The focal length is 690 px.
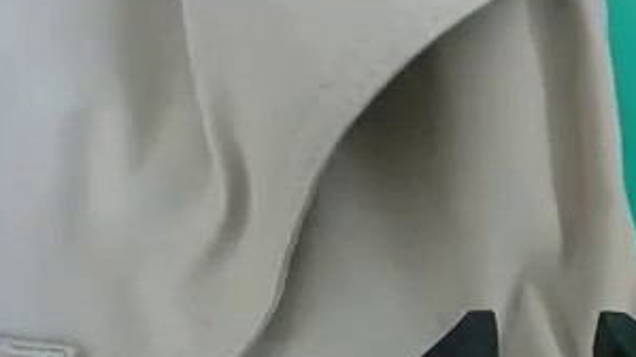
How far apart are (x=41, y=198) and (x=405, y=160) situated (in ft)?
0.263

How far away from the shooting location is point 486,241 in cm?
15.3

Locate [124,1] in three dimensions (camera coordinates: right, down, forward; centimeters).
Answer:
(-4.4, -4.2, 17.9)

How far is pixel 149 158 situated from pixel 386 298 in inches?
2.45

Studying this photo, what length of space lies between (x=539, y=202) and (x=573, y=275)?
0.018 metres

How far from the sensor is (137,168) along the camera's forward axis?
0.167m

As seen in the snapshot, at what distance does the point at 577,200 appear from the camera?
0.502ft

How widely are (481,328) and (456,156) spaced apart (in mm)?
70

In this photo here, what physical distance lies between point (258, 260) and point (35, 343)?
0.049 meters

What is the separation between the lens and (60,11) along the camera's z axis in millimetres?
179

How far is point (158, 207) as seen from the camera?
164 millimetres

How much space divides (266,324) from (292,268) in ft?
0.043

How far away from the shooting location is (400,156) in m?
0.162

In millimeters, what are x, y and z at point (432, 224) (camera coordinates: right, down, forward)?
(27, 11, 157)

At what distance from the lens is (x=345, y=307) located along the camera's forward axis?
15.5 cm

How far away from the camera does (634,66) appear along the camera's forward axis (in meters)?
0.173

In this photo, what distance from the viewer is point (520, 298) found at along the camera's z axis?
0.148 meters

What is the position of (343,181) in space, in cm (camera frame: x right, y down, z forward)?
(0.6, 0.1, 16.2)
